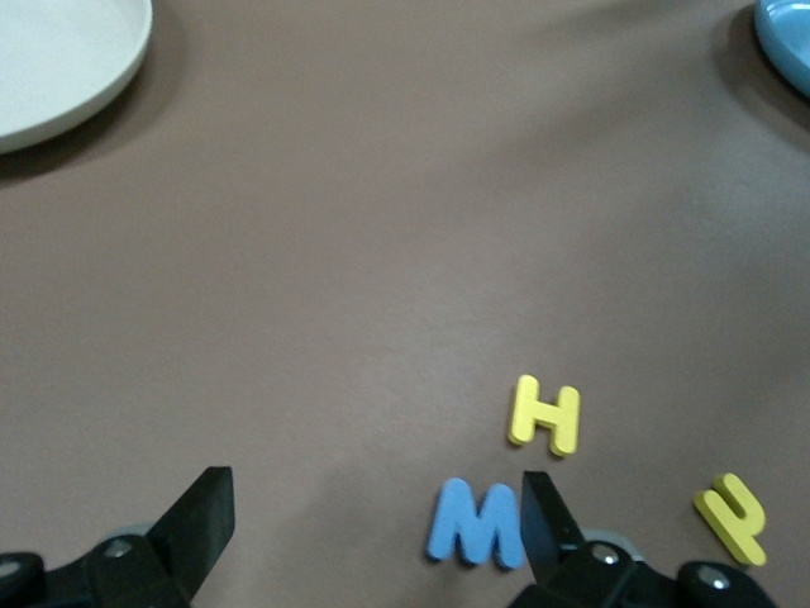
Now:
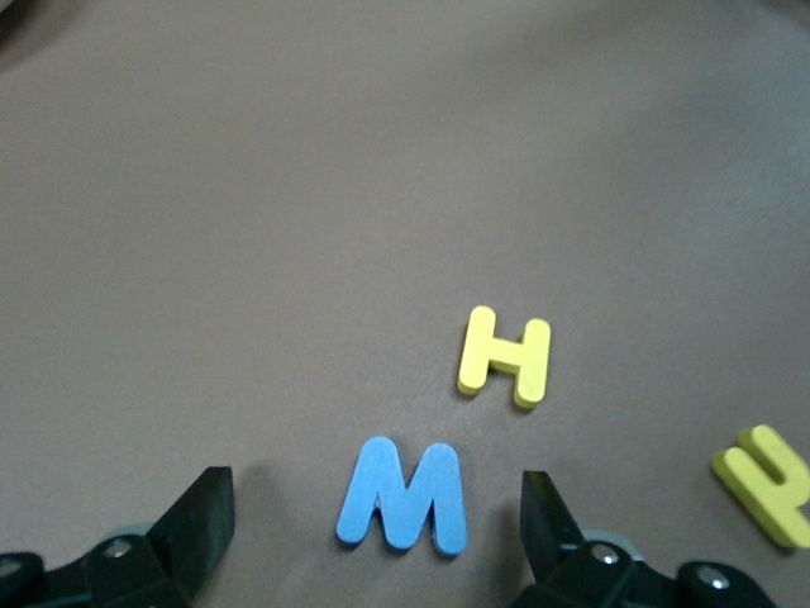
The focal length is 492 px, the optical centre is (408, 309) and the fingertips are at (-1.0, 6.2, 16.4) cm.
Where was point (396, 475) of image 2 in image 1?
[469, 508]
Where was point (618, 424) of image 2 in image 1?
[627, 471]
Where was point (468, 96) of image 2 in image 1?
[506, 185]
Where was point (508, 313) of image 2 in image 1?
[546, 382]
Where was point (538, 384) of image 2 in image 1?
[570, 439]
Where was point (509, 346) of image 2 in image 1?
[548, 408]
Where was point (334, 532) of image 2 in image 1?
[425, 550]
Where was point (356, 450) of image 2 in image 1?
[436, 485]
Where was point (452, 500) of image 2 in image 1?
[510, 527]
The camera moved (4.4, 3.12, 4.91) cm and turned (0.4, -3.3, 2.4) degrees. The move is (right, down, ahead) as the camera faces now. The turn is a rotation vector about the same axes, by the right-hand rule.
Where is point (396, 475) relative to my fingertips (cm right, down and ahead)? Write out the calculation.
Match in image 1: (469, 508)
Lens distortion: small
Corrected for the turn = (469, 508) rotated by (-0.4, 3.3, -2.4) degrees = (507, 511)
Disparity in x = 507 - 396 = 111 px
Pixels from centre = 507 - 408 = 99 px
Depth = (focal length * move right - pixels from centre * move ahead) / disparity = (492 * 4.4 - 99 * 4.91) / 111 = (2164.8 - 486.09) / 111 = 1678.71 / 111 = 15.1 cm
Right of the camera = (x - centre x) * depth / focal length = (396 - 408) * 15.1 / 492 = -0.4 cm
Down from the camera = (y - centre y) * depth / focal length = (475 - 309) * 15.1 / 492 = 5.1 cm
From the fingertips = (right, down, depth) - fingertips = (-0.4, 5.1, 15.1) - (-1.0, 6.2, 16.4) = (0.6, -1.1, -1.3) cm
Between the fingers? maybe
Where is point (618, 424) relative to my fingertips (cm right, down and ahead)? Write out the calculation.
Match in image 1: (627, 471)
Lens distortion: small
Corrected for the turn = (627, 471) rotated by (-0.4, 3.3, -2.4) degrees = (669, 469)
Disparity in x = 669 - 618 = 51 px
Pixels from centre = 669 - 408 = 261 px
Depth = (focal length * move right - pixels from centre * move ahead) / disparity = (492 * 4.4 - 261 * 4.91) / 51 = (2164.8 - 1281.51) / 51 = 883.29 / 51 = 17.3 cm
Right of the camera = (x - centre x) * depth / focal length = (618 - 408) * 17.3 / 492 = 7.4 cm
Down from the camera = (y - centre y) * depth / focal length = (424 - 309) * 17.3 / 492 = 4.0 cm
From the fingertips = (right, down, depth) - fingertips = (7.4, 4.0, 17.3) - (-1.0, 6.2, 16.4) = (8.4, -2.2, 0.9) cm
Between the fingers? no
